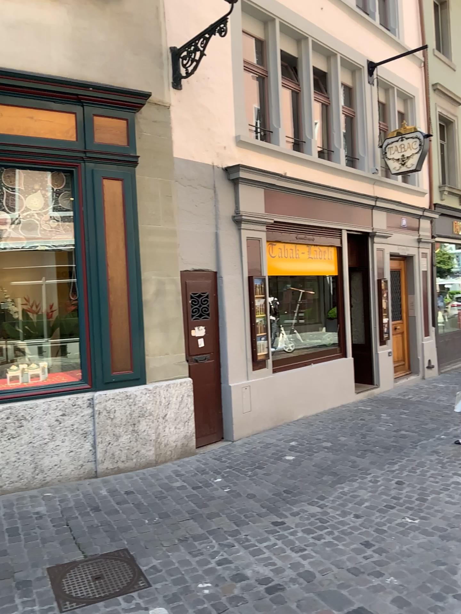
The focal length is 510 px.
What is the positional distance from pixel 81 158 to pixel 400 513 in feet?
13.0

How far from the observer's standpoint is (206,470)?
4715mm

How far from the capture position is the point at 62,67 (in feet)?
15.5

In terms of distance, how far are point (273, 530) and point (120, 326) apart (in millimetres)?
2335

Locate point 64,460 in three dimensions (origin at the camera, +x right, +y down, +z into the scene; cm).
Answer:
(-148, 139, 457)

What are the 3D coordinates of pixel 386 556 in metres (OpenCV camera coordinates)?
(0.95, 1.54, 3.15)

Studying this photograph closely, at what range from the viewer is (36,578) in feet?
9.90

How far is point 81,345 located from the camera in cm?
473

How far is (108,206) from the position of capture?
4836 mm

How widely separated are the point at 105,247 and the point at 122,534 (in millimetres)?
2513

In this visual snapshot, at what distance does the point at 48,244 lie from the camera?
15.5ft

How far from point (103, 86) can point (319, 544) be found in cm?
428

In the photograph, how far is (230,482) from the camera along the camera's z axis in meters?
4.40

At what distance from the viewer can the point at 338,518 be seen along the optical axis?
12.0 ft

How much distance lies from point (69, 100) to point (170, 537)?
3.73m

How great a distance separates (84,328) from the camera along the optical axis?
4.71m

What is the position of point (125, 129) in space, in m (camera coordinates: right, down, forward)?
(-1.03, -1.71, 4.97)

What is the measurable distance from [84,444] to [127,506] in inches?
36.0
